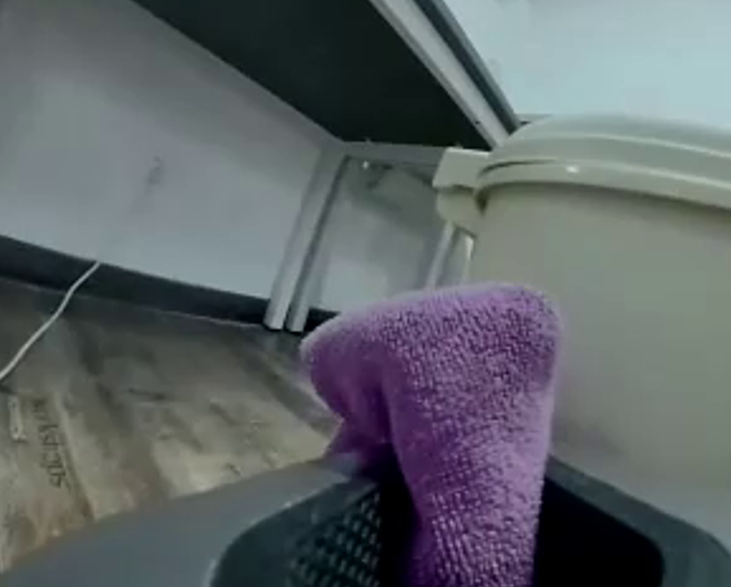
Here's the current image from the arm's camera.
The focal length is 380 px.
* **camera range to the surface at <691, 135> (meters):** 0.089
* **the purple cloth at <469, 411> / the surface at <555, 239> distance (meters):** 0.076
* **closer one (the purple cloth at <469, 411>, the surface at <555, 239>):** purple cloth at <469, 411>
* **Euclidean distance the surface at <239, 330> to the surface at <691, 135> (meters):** 1.269
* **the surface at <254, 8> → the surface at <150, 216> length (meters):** 0.641
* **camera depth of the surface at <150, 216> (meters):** 1.046
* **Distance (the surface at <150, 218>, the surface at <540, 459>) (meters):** 1.189
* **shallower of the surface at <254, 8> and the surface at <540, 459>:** surface at <540, 459>
